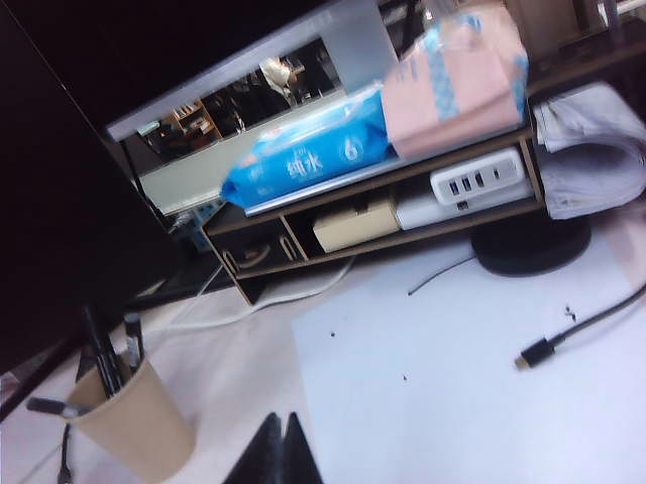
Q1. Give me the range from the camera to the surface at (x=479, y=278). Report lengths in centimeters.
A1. Roughly 41.8 centimeters.

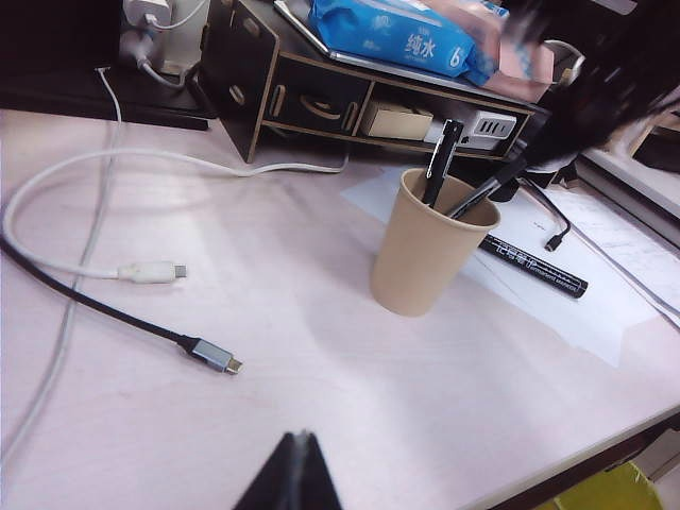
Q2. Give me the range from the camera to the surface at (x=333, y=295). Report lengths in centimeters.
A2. Roughly 35.5 centimeters.

